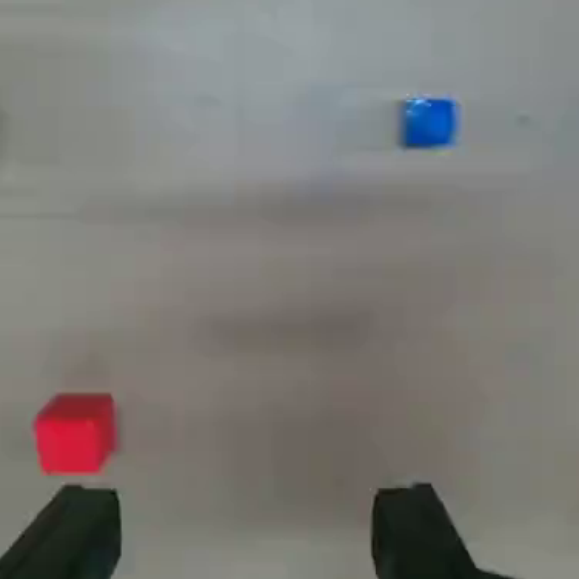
The red cube near <76, 425> — depth? -> 46.6 cm
Find the true width of the red cube near <76, 425>. -> 6.3 cm
The blue wooden cube near <428, 117>: how wide? -> 3.7 cm
